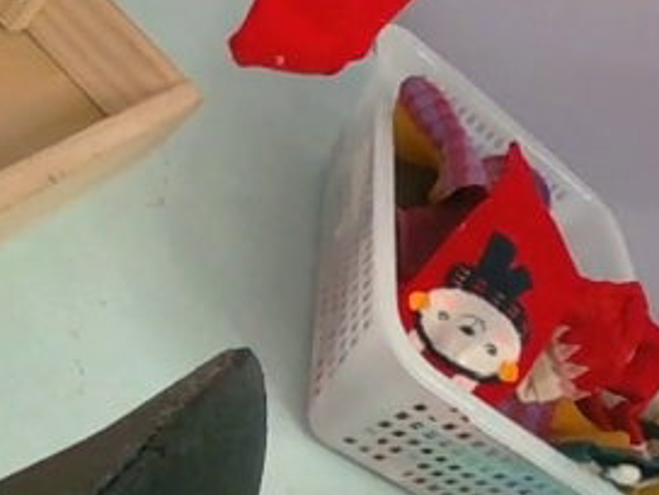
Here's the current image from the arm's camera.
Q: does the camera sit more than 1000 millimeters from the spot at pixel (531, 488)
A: no
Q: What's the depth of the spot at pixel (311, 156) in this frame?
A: 77.6 centimeters
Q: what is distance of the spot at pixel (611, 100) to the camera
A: 90.6 centimeters
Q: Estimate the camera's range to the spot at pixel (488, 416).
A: 50.8 centimeters
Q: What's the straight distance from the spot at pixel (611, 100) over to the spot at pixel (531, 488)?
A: 45.6 centimeters
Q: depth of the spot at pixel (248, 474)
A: 14.5 centimeters
